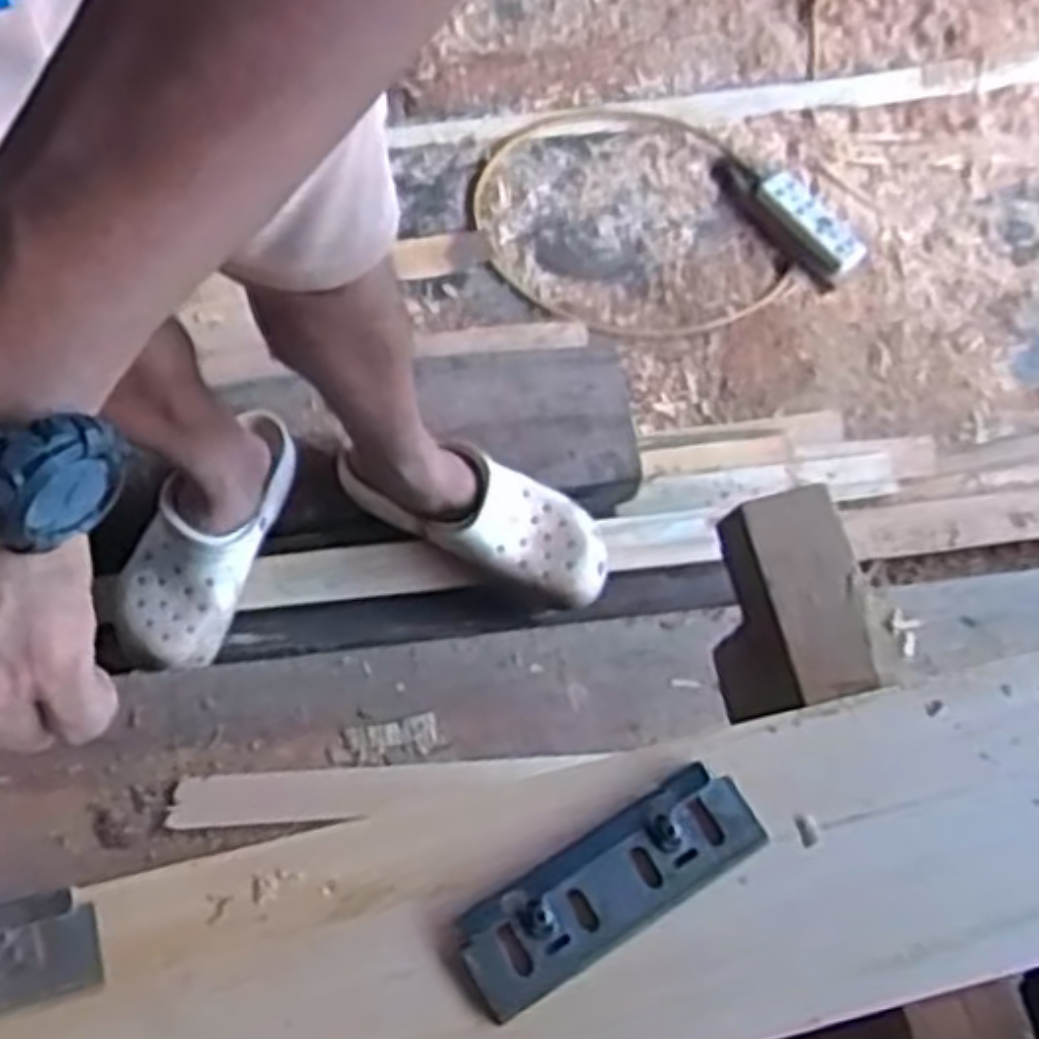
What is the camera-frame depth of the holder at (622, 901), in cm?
38.6
